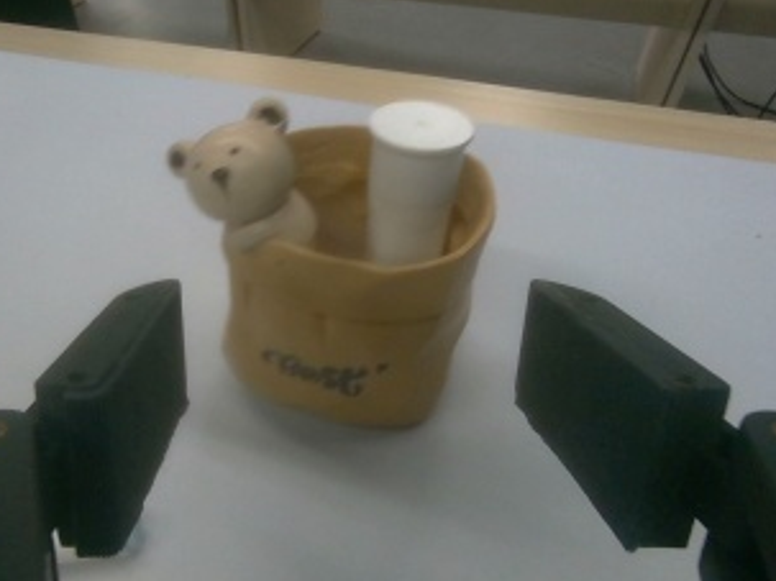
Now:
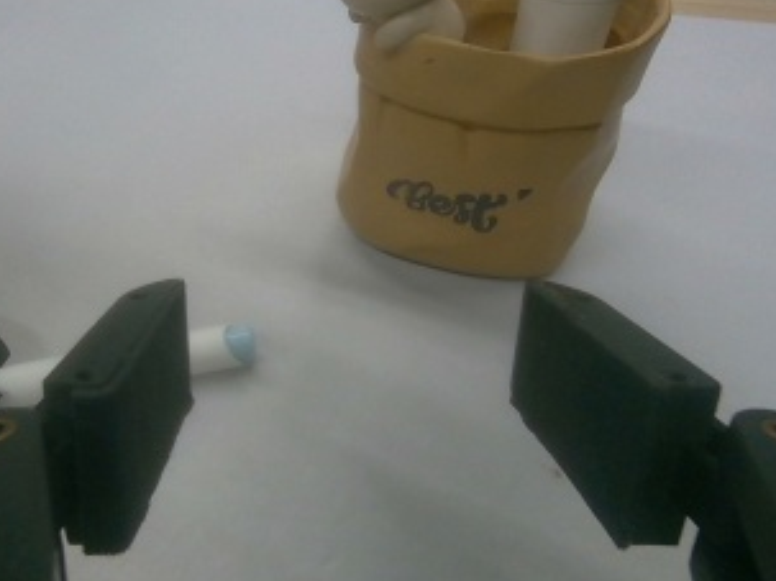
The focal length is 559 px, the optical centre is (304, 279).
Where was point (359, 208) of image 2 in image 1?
[241, 366]
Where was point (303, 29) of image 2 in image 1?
hidden
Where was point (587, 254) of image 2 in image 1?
[461, 395]
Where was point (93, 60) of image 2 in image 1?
[4, 177]
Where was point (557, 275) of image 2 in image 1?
[432, 419]
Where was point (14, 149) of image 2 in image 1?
out of view
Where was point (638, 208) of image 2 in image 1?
[510, 343]
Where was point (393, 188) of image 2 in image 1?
[267, 355]
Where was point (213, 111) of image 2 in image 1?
[119, 237]
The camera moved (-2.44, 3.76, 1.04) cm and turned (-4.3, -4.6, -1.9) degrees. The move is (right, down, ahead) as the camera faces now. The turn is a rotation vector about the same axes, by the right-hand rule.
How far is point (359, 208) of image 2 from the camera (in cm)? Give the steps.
Match in image 1: (241, 366)
Lens distortion: small
Corrected for the turn = (241, 366) rotated by (4.3, 4.6, 1.9) degrees = (284, 322)
Parallax in y = 322 - 208 = 114 px
Pixels from centre = 322 - 279 = 43 px
Depth = (focal length × move down - pixels from centre × move ahead) / parallax = (559 × 3.76 - 43 × 1.04) / 114 = (2101.84 - 44.72) / 114 = 2057.12 / 114 = 18.0 cm
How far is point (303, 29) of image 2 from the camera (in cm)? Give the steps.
Match in image 1: hidden, so can't triangulate
Estimated depth ≈ 32.2 cm
